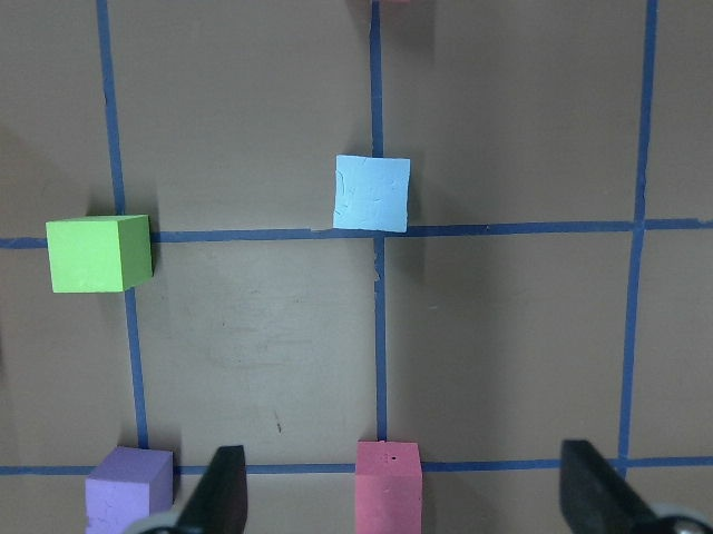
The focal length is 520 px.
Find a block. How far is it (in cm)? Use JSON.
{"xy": [100, 255], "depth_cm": 43.0}
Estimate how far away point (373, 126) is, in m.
0.469
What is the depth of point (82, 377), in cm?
51.2
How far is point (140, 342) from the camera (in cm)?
50.5
